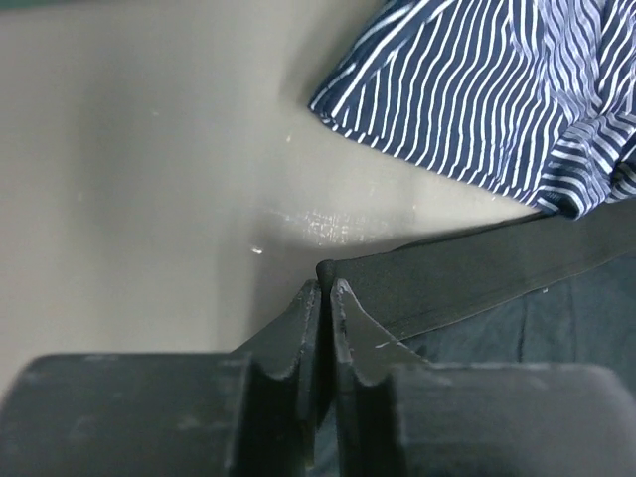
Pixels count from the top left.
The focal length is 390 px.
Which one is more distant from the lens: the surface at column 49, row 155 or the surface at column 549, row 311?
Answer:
surface at column 549, row 311
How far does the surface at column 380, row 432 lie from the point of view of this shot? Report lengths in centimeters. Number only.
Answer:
4.5
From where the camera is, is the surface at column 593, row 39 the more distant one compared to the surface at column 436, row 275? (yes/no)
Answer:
yes
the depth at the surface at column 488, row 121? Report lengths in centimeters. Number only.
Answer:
19.8
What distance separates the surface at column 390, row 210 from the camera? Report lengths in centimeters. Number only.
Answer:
18.8
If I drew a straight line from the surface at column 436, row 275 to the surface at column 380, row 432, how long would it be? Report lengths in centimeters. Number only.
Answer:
15.2
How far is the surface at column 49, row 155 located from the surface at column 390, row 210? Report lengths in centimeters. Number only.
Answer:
13.9
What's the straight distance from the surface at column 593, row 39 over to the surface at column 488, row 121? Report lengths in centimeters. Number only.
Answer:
9.1
